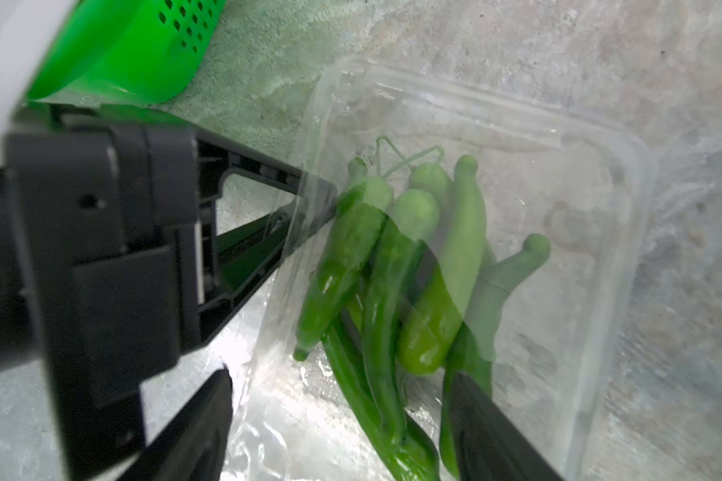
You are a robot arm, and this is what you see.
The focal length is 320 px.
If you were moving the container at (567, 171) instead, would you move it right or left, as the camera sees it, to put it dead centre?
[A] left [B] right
A
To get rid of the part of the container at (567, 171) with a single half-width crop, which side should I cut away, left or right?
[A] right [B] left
A
